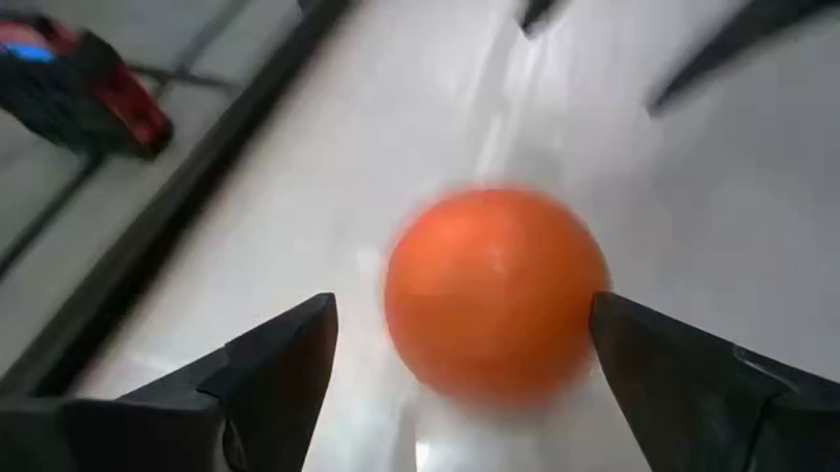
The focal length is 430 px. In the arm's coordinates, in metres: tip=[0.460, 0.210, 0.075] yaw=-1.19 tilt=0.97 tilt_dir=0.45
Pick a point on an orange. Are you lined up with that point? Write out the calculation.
Orange: pixel (496, 275)
Spot straight below the gripper: (464, 323)
Gap right in the picture ≈ 0.009 m
Gap up in the picture ≈ 0.010 m
Picture right, in the arm's axes = (cos(yaw), sin(yaw)) = (cos(-1.19), sin(-1.19)) = (0.372, -0.928)
Picture up, in the arm's axes = (-sin(yaw), cos(yaw)) = (0.928, 0.372)
Move = gap right × picture right + gap up × picture up = 0.009 × (0.372, -0.928) + 0.010 × (0.928, 0.372) = (0.013, -0.005) m
Target = tip + move = (0.460, 0.210) + (0.013, -0.005) = (0.473, 0.205) m
Distance to move = √(0.013² + (-0.005)²) = 0.014 m
Lined up (within 0.02 m)? 0.014 < 0.02, so yes
